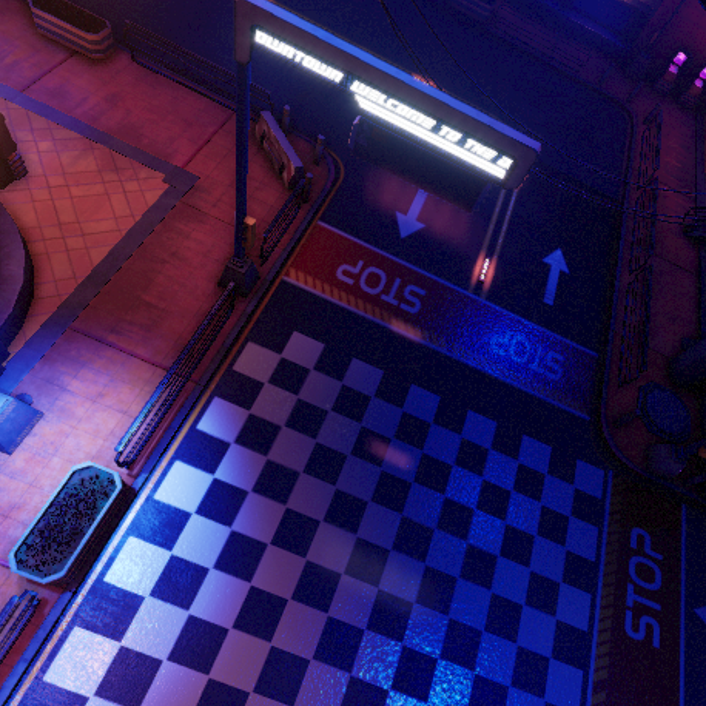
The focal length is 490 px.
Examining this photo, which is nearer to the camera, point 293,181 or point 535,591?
point 535,591

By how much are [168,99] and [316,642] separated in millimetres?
16813

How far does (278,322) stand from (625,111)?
22206 millimetres

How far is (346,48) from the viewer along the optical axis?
817cm

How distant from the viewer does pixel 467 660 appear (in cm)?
1073

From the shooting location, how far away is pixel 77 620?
32.4 ft

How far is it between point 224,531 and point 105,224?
8.95m

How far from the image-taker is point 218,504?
37.5ft

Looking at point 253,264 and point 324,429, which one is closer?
point 324,429

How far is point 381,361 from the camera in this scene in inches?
562

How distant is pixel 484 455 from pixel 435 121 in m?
8.73

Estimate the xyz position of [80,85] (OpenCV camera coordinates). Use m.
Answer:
(-8.28, -8.19, 16.73)

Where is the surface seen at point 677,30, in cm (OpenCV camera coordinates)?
(1648, -1625, 2452)

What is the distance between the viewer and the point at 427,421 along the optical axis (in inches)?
535

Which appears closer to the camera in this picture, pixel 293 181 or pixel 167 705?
pixel 167 705

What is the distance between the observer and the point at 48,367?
1209 centimetres

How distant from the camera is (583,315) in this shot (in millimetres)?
16972

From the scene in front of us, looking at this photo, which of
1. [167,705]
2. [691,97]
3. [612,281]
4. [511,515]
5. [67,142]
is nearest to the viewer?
[167,705]

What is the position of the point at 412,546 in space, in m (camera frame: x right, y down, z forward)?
(1.50, 4.79, 11.79)

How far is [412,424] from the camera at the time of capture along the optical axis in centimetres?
1345

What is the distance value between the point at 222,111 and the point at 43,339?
386 inches

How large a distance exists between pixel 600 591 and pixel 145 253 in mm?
15196

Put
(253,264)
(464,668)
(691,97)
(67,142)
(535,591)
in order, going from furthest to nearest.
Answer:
(691,97) → (67,142) → (253,264) → (535,591) → (464,668)
